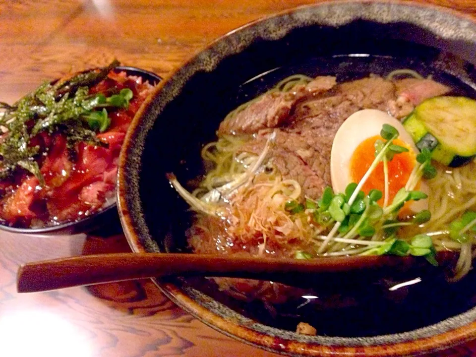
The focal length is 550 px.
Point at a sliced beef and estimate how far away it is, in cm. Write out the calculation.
Location: (327, 120)
Endpoints: (272, 160), (428, 80)
Span in the image = √((428 − 272)² + (160 − 80)²) = 175 px
Real span ≈ 8.9 cm
Depth = focal length × real span ÷ span in the image = 550 × 8.9 ÷ 175 = 28.0 cm
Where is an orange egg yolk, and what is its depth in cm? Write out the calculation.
Location: (378, 174)
Endpoints: (350, 160), (410, 174)
Span in the image = √((410 − 350)² + (174 − 160)²) = 62 px
Real span ≈ 2.8 cm
Depth = focal length × real span ÷ span in the image = 550 × 2.8 ÷ 62 = 24.8 cm
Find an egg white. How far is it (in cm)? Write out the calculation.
Location: (358, 135)
Endpoints: (337, 132), (428, 188)
Span in the image = √((428 − 337)² + (188 − 132)²) = 107 px
Real span ≈ 5.1 cm
Depth = focal length × real span ÷ span in the image = 550 × 5.1 ÷ 107 = 26.2 cm
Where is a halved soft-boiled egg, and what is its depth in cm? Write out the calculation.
Location: (363, 155)
Endpoints: (340, 126), (427, 208)
Span in the image = √((427 − 340)² + (208 − 126)²) = 120 px
Real span ≈ 5.6 cm
Depth = focal length × real span ÷ span in the image = 550 × 5.6 ÷ 120 = 25.7 cm
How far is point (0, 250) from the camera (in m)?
0.282
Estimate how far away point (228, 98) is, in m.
0.295
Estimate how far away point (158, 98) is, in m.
0.251
